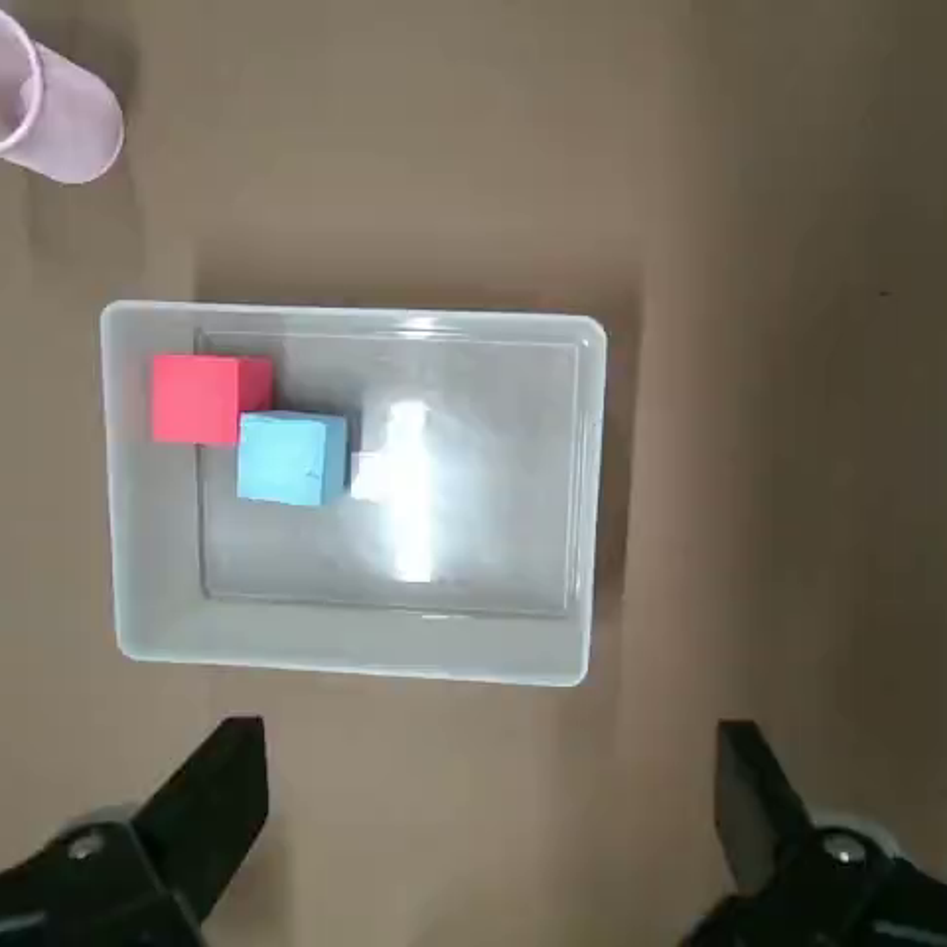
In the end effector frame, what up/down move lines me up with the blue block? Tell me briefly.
Around 23 mm up, I think.
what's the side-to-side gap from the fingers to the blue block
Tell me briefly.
Roughly 168 mm left.
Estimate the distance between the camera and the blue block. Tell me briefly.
The depth is 536 mm.
